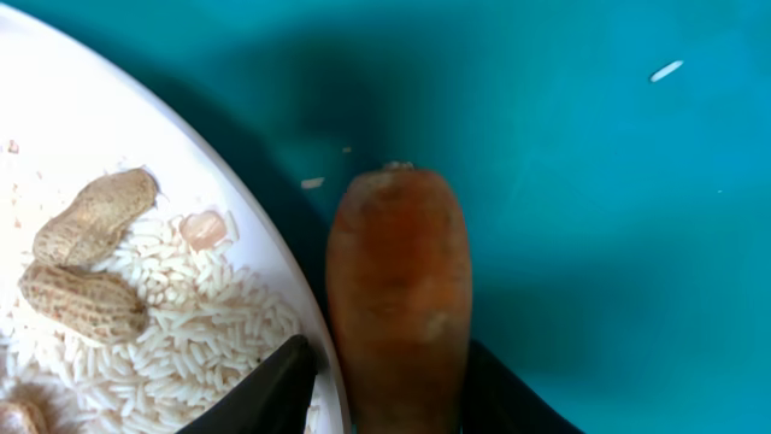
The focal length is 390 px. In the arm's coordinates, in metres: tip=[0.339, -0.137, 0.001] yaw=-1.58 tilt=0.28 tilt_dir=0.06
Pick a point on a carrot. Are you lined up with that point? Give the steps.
Carrot: at (398, 247)
Going straight down, the gripper lands at: (383, 356)
Gap right in the picture ~ 0.004 m
Gap up in the picture ~ 0.031 m
Picture right, in the arm's axes = (cos(yaw), sin(yaw)) = (cos(-1.58), sin(-1.58)) = (-0.009, -1.000)
Picture up, in the arm's axes = (-sin(yaw), cos(yaw)) = (1.000, -0.009)
Move = gap right * picture right + gap up * picture up = 0.004 * (-0.009, -1.000) + 0.031 * (1.000, -0.009) = (0.031, -0.004) m
New position = tip + move = (0.339, -0.137) + (0.031, -0.004) = (0.370, -0.141) m
Distance to move = sqrt(0.031**2 + (-0.004)**2) = 0.031 m
Lined up (within 0.02 m)? 0.031 >= 0.02, so no
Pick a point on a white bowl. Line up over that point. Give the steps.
White bowl: at (87, 122)
Going straight down, the gripper lands at: (383, 356)
Gap right in the picture ~ -0.070 m
Gap up in the picture ~ 0.055 m
Picture right, in the arm's axes = (cos(yaw), sin(yaw)) = (cos(-1.58), sin(-1.58)) = (-0.009, -1.000)
Picture up, in the arm's axes = (-sin(yaw), cos(yaw)) = (1.000, -0.009)
Move = gap right * picture right + gap up * picture up = -0.070 * (-0.009, -1.000) + 0.055 * (1.000, -0.009) = (0.056, 0.070) m
New position = tip + move = (0.339, -0.137) + (0.056, 0.070) = (0.395, -0.067) m
Distance to move = sqrt(0.056**2 + 0.070**2) = 0.090 m
Lined up before the move (within 0.02 m)? 0.090 >= 0.02, so no
